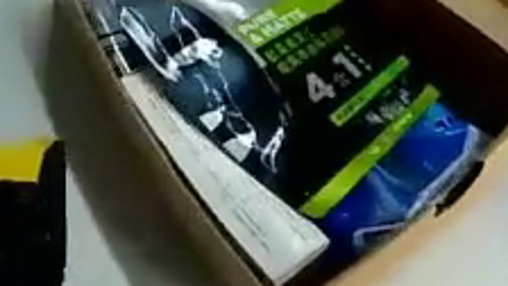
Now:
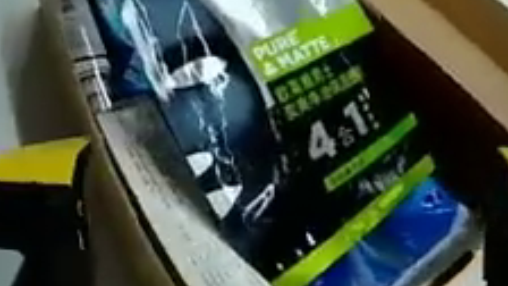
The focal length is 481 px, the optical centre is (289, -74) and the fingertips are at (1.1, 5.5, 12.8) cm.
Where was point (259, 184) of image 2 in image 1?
[269, 129]
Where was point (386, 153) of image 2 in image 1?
[385, 88]
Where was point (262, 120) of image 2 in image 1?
[258, 78]
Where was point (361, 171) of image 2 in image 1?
[364, 106]
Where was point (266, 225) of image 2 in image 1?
[283, 162]
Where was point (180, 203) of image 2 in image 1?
[203, 149]
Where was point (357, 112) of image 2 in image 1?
[346, 59]
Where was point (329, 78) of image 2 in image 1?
[312, 37]
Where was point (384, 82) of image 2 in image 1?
[372, 30]
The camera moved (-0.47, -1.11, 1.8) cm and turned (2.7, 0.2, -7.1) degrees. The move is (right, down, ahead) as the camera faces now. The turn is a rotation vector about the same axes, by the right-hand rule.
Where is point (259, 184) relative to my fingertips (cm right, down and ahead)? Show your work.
Same point in image 1: (269, 129)
Lens distortion: too large to triangulate
Depth ≈ 16.7 cm
Right of the camera ≈ -1.2 cm
Down from the camera ≈ 10.0 cm
From the fingertips = (right, down, depth) − fingertips = (-1.2, 10.0, 16.7) − (1.1, 5.5, 12.8) = (-2.3, 4.5, 3.9) cm
Would the fingertips close on that exact spot? no
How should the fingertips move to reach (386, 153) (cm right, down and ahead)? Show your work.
Same point in image 1: (385, 88)
Lens distortion: too large to triangulate
Depth ≈ 19.7 cm
Right of the camera ≈ 4.4 cm
Down from the camera ≈ 10.2 cm
From the fingertips = (right, down, depth) − fingertips = (4.4, 10.2, 19.7) − (1.1, 5.5, 12.8) = (3.3, 4.7, 6.9) cm
Would the fingertips close on that exact spot? no
